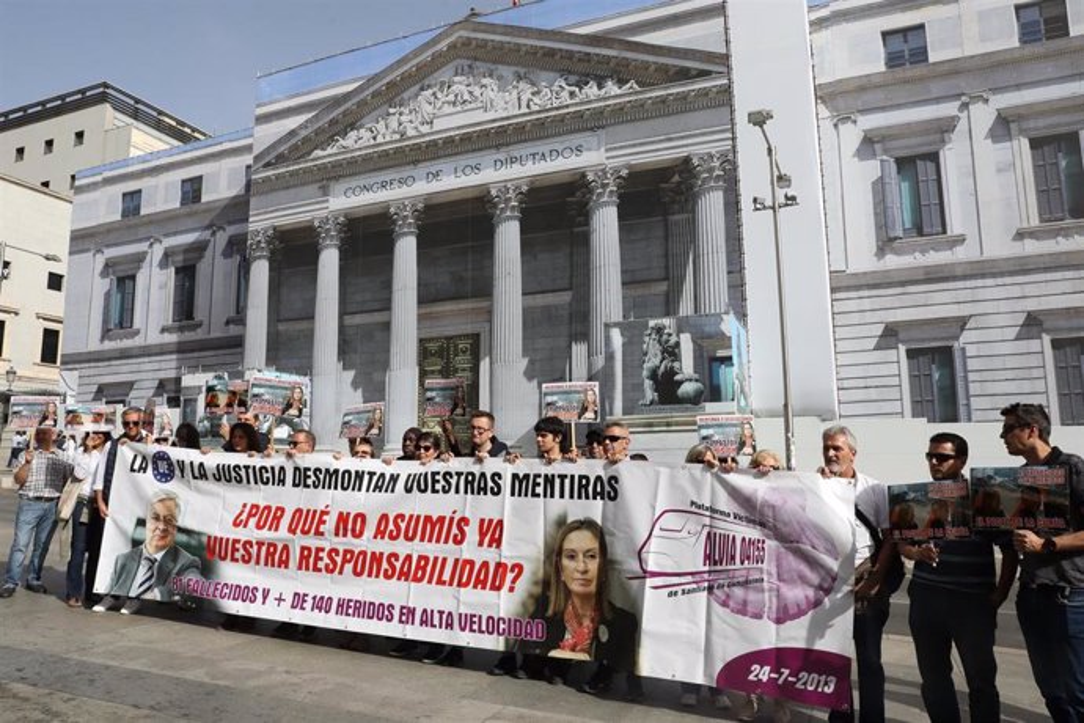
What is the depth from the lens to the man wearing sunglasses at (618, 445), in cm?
577.7
